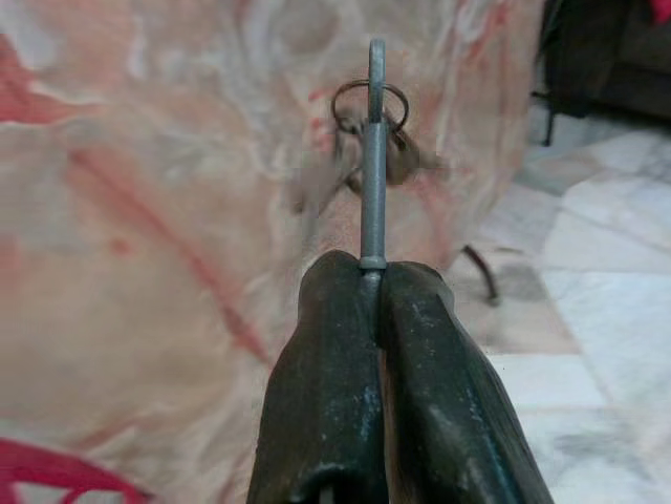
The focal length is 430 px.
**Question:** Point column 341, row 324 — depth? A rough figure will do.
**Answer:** about 7 centimetres

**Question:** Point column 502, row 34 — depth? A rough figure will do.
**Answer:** about 62 centimetres

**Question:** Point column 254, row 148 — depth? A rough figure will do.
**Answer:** about 31 centimetres

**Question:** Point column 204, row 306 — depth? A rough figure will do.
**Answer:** about 33 centimetres

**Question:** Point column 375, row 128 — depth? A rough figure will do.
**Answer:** about 10 centimetres

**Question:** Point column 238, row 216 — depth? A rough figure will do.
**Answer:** about 33 centimetres

